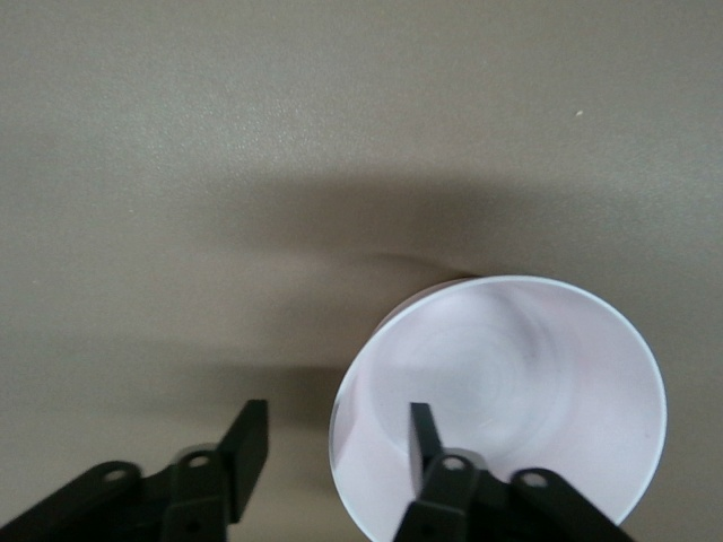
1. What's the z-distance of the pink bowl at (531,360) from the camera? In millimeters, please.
Approx. 194 millimeters
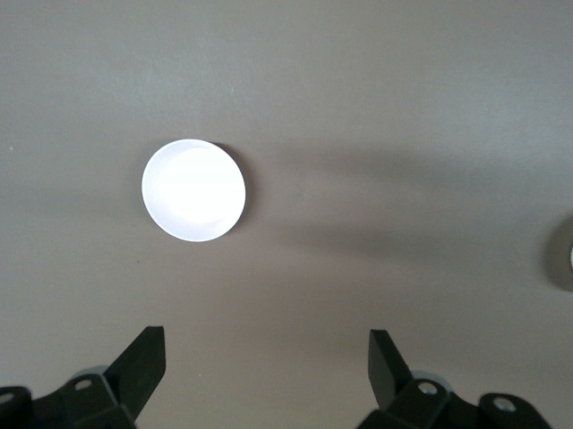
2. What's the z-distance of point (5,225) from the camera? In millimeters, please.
Approx. 459 millimeters
